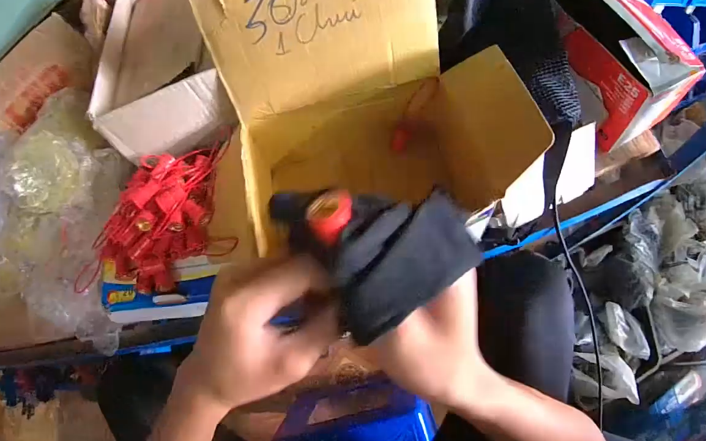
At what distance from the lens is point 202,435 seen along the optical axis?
22.1 cm

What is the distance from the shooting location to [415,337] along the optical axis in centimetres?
18.2

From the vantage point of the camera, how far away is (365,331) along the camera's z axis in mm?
170

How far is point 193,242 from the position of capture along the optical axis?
1.056ft

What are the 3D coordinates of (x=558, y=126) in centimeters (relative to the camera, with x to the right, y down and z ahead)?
(17.6, -7.7, 27.9)

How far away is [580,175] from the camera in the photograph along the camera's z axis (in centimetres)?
36.6

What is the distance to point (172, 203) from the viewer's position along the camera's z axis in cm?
31.5

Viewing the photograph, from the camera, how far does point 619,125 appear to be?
0.34 metres

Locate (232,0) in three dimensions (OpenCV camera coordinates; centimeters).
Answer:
(-8.9, -16.5, 23.7)

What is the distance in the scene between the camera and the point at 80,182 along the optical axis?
1.112 feet

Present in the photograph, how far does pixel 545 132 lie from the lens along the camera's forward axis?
25.2 centimetres

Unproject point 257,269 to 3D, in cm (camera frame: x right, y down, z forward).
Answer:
(-5.0, 2.6, 19.4)
